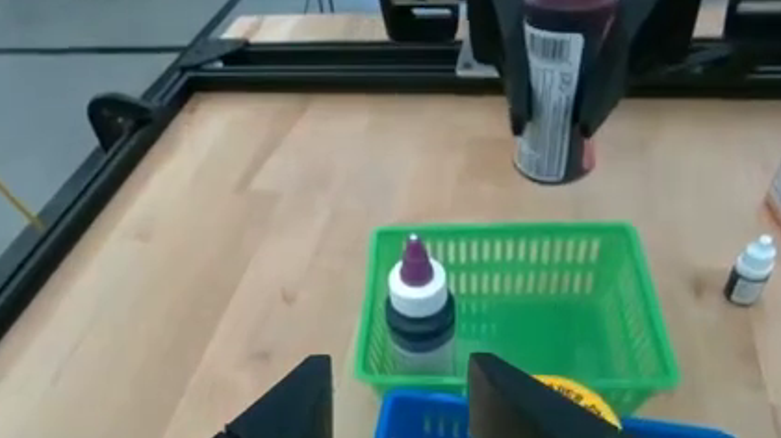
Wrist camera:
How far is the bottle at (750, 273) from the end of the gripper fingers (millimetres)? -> ~324 millimetres.
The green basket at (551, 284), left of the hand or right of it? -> Right.
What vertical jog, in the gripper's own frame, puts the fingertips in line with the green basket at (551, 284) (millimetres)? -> Down: 80 millimetres.
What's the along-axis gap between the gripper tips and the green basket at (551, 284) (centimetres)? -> ~24.8 centimetres.
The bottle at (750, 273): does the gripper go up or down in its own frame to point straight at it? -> Down.
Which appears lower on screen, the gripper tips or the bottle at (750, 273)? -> The gripper tips.
